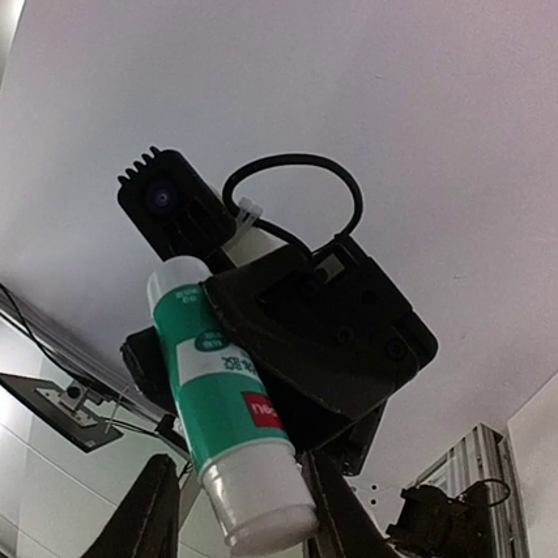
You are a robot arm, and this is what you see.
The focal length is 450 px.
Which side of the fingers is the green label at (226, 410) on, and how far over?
left by 0.2 centimeters
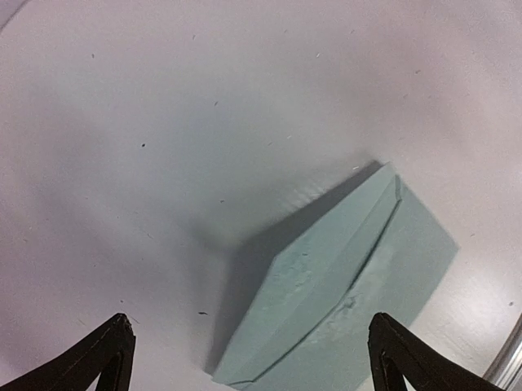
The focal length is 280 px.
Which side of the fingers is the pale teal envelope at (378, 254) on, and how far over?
right by 10.5 centimeters
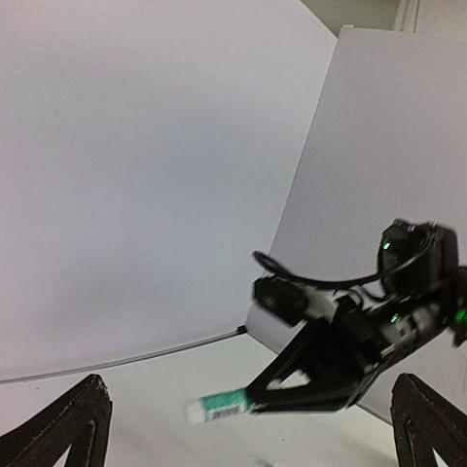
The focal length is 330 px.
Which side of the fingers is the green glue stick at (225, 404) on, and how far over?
left by 2.1 centimeters
